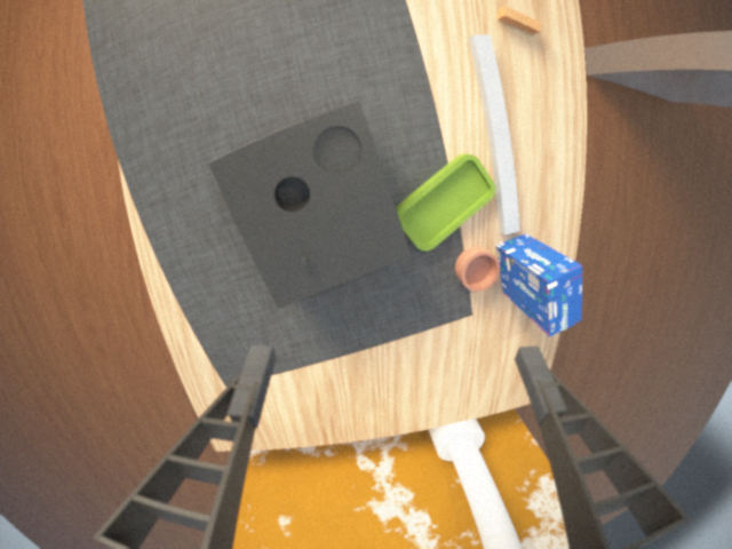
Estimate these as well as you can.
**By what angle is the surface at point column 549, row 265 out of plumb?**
0 degrees

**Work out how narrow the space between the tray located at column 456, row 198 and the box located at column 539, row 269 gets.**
6.1 cm

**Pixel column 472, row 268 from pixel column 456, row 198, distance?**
9.4 cm

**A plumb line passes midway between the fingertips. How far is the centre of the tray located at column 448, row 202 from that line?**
11.8 cm

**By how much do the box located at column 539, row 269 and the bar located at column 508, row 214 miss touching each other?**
1.3 cm

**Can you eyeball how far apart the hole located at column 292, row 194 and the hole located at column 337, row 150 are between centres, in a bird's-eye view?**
5.6 cm

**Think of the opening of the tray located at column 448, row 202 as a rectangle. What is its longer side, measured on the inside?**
10.7 cm

